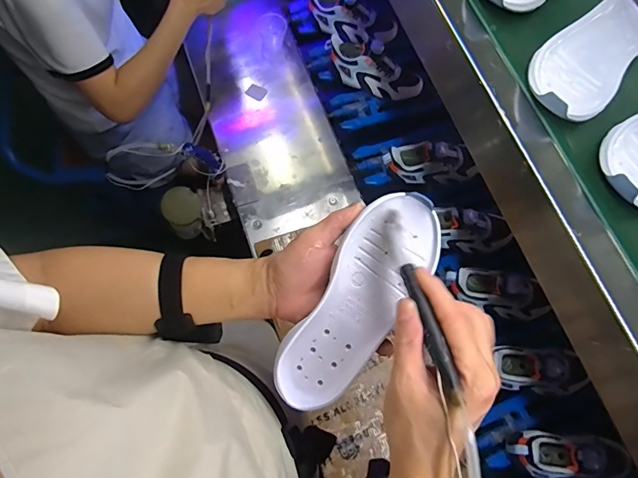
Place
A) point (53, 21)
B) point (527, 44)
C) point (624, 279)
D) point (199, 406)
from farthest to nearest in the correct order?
point (53, 21)
point (527, 44)
point (624, 279)
point (199, 406)

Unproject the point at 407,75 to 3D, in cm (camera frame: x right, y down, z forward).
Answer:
(18.3, -33.8, 84.6)

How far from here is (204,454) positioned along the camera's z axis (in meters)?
0.262

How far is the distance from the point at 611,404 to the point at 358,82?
732mm

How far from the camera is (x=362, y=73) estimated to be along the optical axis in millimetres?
839

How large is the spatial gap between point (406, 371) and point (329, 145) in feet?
1.944

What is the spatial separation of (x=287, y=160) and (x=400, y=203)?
0.476 metres

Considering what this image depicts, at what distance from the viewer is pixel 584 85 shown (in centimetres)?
40.9

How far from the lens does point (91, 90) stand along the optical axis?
67.4cm

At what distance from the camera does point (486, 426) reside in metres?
0.692

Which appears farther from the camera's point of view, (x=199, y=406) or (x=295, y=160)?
(x=295, y=160)

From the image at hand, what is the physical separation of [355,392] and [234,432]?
396mm

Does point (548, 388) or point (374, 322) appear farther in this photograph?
point (548, 388)

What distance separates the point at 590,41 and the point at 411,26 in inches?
19.71

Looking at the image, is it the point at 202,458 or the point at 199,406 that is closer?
the point at 202,458

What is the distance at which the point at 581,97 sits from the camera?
40.1cm

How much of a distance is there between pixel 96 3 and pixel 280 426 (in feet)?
2.487

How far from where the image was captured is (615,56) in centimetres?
41.8

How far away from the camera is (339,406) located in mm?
657

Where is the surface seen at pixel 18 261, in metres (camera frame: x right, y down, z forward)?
(-0.263, 0.020, 0.357)

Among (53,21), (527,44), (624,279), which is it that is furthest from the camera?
(53,21)

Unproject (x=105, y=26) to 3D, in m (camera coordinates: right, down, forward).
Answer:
(-0.390, -0.389, 0.748)

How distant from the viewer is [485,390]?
26.8 centimetres
